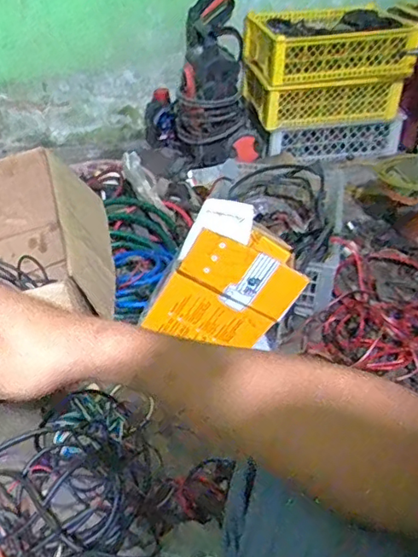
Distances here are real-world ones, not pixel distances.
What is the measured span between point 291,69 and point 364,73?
0.214 metres

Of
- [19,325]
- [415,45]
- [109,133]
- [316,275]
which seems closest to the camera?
[19,325]

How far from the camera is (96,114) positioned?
5.797 feet

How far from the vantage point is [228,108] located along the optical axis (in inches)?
61.01

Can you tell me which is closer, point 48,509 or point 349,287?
point 48,509

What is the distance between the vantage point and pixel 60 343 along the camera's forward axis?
0.335m

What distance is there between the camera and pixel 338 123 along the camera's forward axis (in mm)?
1648

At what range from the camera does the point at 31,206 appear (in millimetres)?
1285

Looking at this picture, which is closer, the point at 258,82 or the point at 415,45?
the point at 415,45

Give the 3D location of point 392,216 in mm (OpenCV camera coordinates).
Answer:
(453, -157, 1408)

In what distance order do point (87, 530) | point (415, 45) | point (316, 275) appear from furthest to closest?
point (415, 45) > point (316, 275) > point (87, 530)

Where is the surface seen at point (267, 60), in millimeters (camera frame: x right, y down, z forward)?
(163, -620, 1556)

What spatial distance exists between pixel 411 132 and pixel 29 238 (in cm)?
116.8

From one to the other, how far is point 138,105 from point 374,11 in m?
0.752

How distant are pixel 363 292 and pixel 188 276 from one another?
1.468 feet

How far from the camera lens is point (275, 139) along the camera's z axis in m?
1.662

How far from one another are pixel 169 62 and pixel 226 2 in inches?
9.95

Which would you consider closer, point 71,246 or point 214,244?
point 214,244

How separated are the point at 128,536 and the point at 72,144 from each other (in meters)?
1.309

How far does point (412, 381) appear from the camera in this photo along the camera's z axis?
1.067m

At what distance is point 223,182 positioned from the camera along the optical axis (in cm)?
140.6

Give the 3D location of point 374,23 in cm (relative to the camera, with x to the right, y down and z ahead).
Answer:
(47.6, -74.4, 162.5)

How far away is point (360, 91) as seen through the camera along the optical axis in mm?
1583
